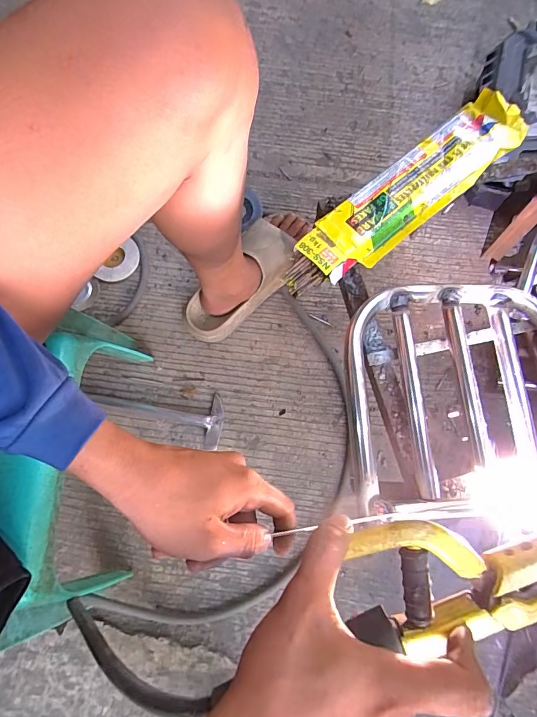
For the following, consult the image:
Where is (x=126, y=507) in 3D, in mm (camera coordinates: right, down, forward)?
(-90, 95, 264)

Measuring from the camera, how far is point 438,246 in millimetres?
793

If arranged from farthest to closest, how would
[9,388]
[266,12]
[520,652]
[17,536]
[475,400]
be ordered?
[266,12]
[520,652]
[475,400]
[17,536]
[9,388]

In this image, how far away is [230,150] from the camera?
0.33m

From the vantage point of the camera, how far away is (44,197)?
26.8 centimetres

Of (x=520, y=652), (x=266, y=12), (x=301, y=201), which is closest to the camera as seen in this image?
(x=520, y=652)

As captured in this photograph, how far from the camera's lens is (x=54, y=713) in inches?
23.74

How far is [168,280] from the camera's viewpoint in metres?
0.78

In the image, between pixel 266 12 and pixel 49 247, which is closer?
pixel 49 247

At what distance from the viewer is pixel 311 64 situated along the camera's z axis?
907 mm

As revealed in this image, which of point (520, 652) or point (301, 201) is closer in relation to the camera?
point (520, 652)

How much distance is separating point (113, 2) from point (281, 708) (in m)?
0.38

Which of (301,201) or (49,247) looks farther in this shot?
(301,201)

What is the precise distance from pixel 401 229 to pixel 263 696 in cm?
43.3

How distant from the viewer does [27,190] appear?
262mm

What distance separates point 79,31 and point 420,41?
1046 millimetres

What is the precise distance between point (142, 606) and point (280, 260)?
588mm

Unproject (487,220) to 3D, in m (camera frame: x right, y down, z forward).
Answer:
(0.450, -0.283, 0.802)

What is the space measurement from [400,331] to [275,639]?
0.31m

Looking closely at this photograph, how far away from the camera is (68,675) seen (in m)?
0.61

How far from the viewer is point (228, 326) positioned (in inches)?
28.56

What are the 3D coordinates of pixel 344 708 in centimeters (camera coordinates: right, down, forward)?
(3.9, 17.8, 21.1)

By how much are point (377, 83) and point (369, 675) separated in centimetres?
106.6
